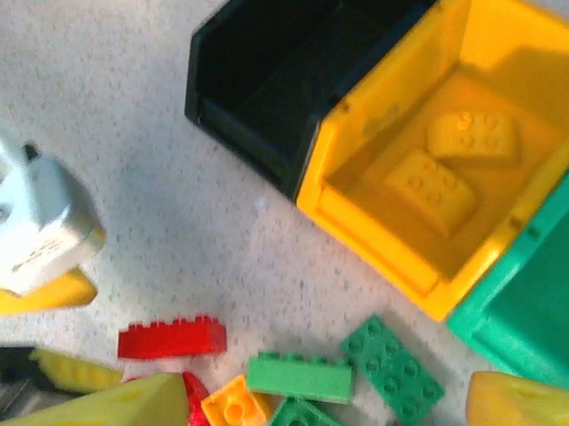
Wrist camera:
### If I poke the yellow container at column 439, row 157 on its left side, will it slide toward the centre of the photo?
no

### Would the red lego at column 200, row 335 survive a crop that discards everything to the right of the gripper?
yes

